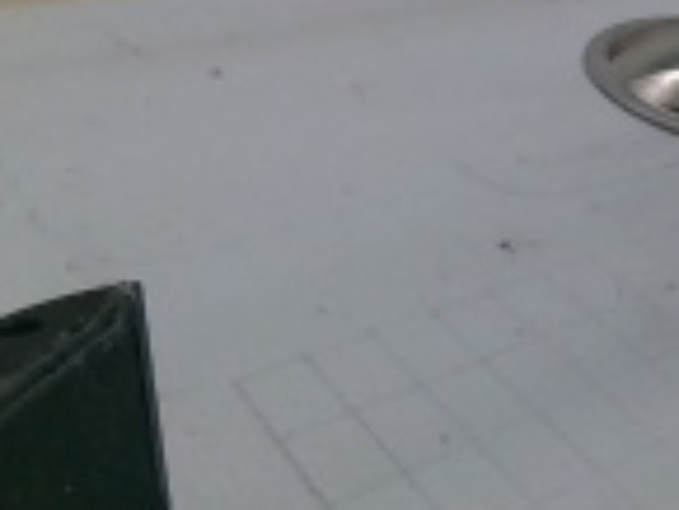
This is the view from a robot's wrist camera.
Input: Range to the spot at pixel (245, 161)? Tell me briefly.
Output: Roughly 35.5 cm.
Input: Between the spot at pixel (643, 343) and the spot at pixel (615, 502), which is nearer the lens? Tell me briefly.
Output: The closer one is the spot at pixel (615, 502).
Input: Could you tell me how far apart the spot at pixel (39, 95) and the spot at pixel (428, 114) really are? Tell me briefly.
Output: It comes to 14.0 cm.
